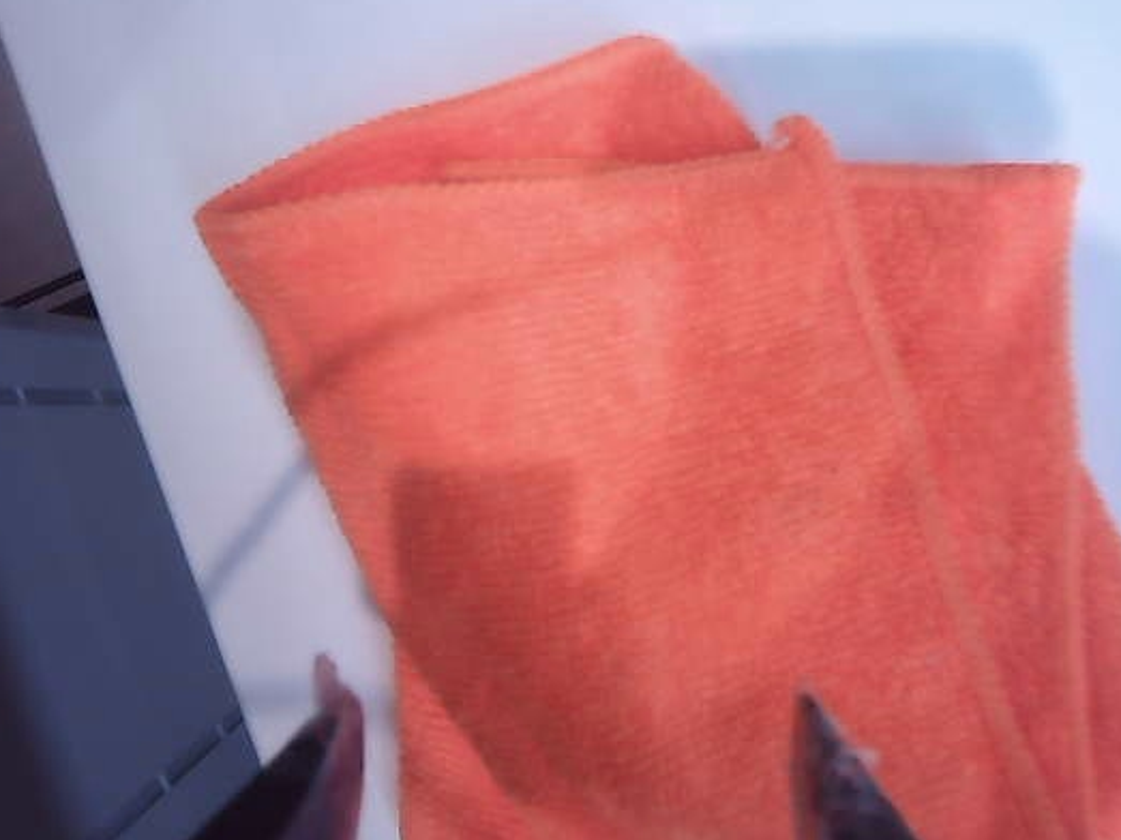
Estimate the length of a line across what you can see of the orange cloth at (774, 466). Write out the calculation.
True span ≈ 13.6 cm
Edge pixels: (355, 550), (1071, 407)
Span in pixels = sqrt((1071 - 355)^2 + (550 - 407)^2) = 730 px
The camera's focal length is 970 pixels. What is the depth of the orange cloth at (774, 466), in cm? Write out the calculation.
Distance = focal length * true span / span in pixels = 970 * 13.6 / 730 = 18.1 cm
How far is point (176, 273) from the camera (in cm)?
22.4
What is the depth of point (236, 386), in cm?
22.3
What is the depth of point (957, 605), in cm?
18.3
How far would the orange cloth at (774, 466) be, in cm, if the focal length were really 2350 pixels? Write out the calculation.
Distance = focal length * true span / span in pixels = 2350 * 13.6 / 730 = 43.8 cm
